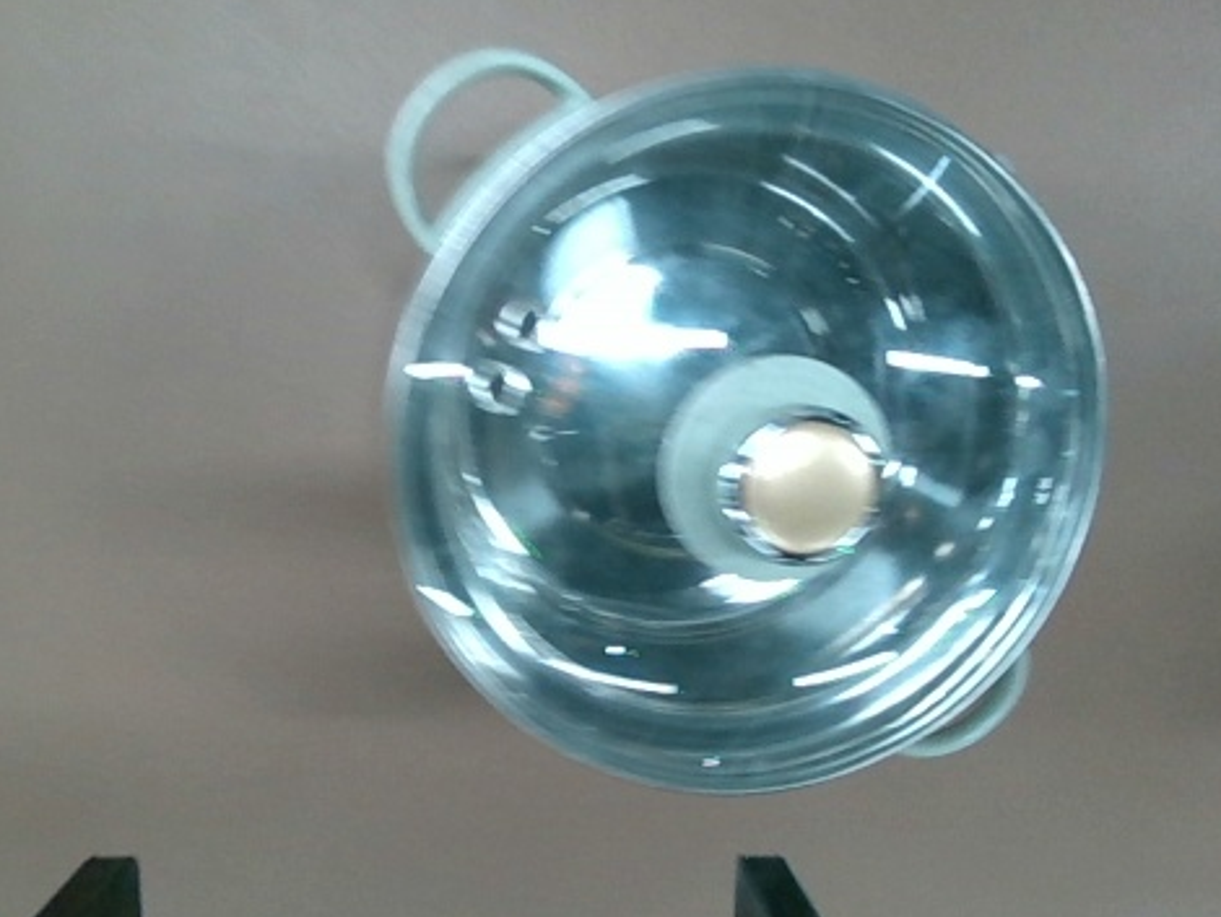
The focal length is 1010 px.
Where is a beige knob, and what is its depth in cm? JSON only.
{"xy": [811, 474], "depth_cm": 27.8}
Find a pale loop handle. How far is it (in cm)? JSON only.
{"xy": [487, 63], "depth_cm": 31.3}
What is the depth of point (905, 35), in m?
0.441
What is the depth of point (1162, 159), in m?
0.462
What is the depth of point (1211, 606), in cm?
51.5
